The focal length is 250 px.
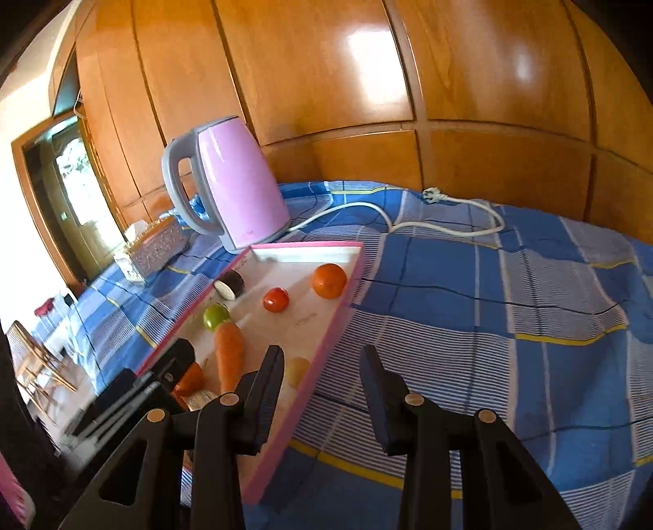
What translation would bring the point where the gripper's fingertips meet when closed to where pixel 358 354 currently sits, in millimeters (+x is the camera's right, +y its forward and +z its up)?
(33, 94, -28)

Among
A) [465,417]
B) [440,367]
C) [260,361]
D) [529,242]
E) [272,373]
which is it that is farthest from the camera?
[529,242]

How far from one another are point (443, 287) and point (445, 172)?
0.29 m

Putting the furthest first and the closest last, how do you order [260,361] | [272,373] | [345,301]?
1. [345,301]
2. [260,361]
3. [272,373]

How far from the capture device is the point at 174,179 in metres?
0.31

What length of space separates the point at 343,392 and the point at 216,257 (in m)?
0.38

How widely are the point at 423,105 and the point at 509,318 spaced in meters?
0.39

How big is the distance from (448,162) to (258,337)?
1.478 ft

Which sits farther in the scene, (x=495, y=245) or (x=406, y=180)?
(x=406, y=180)

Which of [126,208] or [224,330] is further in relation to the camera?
[126,208]

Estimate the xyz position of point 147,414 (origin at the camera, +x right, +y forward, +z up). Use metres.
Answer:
(-0.059, 0.061, -0.044)

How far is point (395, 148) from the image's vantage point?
16.82 inches

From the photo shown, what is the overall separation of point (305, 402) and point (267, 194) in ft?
1.14

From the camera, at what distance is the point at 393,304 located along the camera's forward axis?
0.27 meters

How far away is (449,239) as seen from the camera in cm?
32.0

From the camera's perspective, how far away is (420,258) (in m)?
0.30

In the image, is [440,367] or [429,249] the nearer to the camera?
[440,367]

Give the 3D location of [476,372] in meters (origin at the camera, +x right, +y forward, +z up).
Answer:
(0.133, 0.175, -0.076)

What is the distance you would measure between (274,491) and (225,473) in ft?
0.45

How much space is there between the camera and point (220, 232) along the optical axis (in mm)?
410

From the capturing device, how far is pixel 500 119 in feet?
0.95

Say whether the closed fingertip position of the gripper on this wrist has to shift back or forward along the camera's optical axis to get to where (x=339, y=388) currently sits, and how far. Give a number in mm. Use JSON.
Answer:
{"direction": "forward", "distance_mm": 68}

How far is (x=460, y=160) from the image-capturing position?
0.38 metres

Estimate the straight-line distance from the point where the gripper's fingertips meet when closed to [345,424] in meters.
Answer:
0.09

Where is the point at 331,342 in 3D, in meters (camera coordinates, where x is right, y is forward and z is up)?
(0.009, 0.223, -0.053)

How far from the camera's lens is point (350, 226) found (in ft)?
1.27

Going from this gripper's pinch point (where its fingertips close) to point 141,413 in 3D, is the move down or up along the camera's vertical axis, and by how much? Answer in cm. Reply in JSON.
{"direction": "down", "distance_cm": 2.1}
